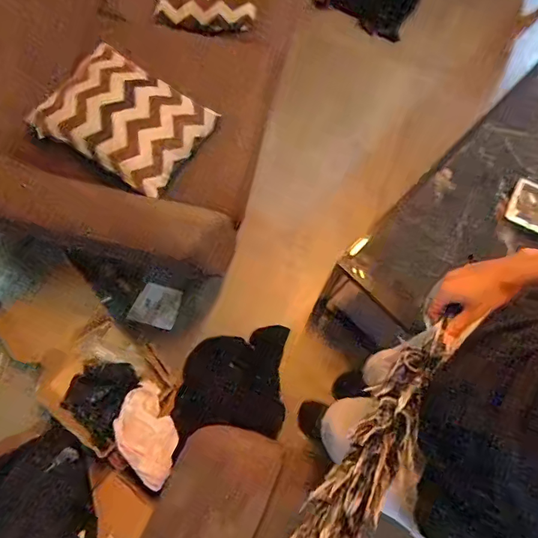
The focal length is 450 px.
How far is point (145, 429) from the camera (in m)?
1.150
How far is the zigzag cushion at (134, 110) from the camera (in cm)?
102.7
